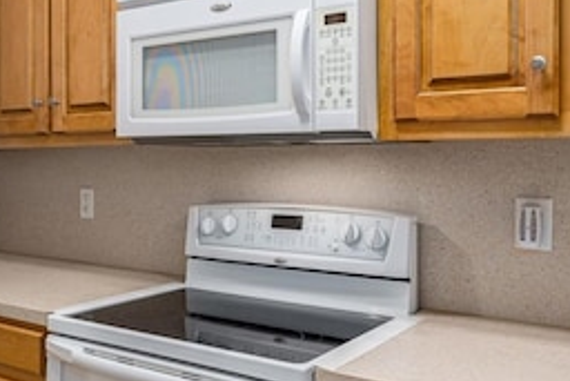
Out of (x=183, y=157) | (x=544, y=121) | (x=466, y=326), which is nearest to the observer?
(x=544, y=121)

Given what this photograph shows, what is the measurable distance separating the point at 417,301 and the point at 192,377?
0.64 m

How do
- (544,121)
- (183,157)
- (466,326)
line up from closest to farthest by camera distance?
(544,121), (466,326), (183,157)

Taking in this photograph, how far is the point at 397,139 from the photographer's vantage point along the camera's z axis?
5.00ft

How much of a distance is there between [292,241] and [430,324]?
16.1 inches

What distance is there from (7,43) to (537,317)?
1821 mm

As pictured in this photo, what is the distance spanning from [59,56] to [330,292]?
3.69ft

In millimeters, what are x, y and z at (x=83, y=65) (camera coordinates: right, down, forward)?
(-622, -385, 2026)

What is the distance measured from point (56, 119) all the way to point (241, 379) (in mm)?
1162

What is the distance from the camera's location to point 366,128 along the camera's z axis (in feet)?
4.90

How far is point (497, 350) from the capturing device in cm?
143

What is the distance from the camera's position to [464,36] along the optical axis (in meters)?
1.41

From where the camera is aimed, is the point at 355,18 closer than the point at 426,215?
Yes

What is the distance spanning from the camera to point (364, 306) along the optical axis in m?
1.72

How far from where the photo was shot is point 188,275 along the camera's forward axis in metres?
2.01

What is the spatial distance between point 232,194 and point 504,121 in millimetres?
935

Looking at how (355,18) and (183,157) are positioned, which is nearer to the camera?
(355,18)

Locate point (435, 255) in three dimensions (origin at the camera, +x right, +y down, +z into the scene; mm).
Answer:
(379, 161, 1768)

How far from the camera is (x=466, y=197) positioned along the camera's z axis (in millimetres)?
1728

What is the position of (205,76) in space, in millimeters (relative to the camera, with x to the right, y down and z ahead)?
(-202, -289, 1686)

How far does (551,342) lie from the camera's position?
1506 mm

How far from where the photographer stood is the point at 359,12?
1.46 m
